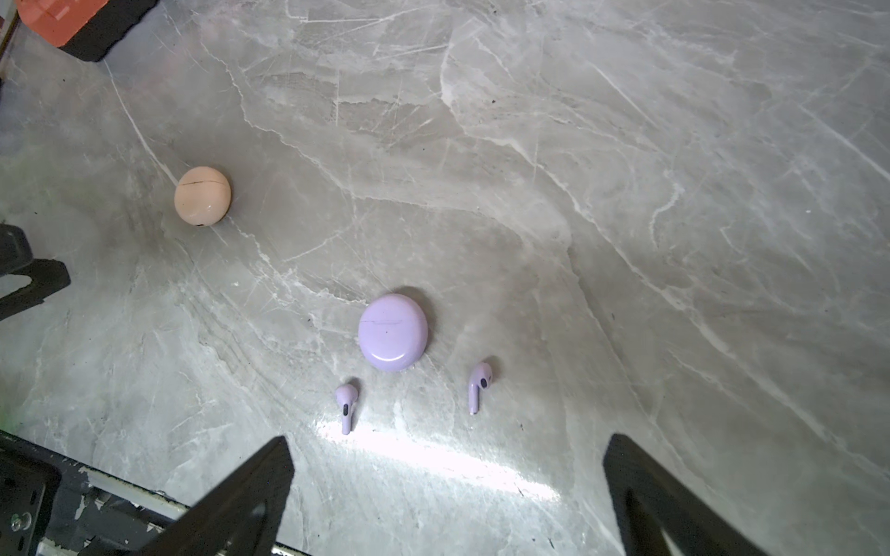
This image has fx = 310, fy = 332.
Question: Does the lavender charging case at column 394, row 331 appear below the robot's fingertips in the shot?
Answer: No.

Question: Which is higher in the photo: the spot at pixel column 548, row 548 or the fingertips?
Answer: The fingertips are higher in the photo.

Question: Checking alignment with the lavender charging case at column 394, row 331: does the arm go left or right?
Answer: Pretty sure it's left.

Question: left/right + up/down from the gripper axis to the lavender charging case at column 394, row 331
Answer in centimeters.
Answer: You'd move 3.4 cm left and 3.5 cm down.

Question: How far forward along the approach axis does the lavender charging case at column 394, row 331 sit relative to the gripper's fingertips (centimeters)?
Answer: Estimated 10.9 cm.

